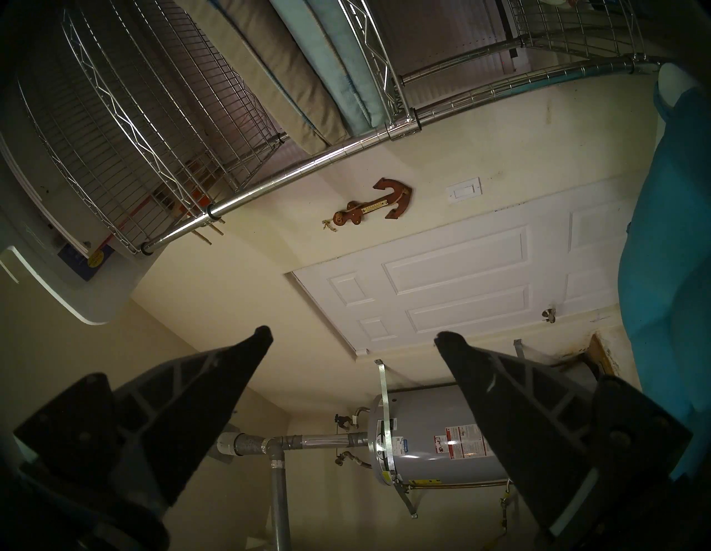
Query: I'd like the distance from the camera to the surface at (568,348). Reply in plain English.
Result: From where the picture was taken, the surface at (568,348) is about 147 centimetres away.
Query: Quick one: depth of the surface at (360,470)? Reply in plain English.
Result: In this image, the depth of the surface at (360,470) is roughly 205 centimetres.
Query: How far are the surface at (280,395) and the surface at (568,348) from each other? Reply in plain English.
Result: A string stretched from the surface at (280,395) to the surface at (568,348) would measure 224 centimetres.
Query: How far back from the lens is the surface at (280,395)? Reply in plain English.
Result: Along the camera's viewing axis, the surface at (280,395) is 235 centimetres out.
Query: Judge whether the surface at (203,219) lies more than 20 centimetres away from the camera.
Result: Yes.
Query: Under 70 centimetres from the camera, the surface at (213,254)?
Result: No.
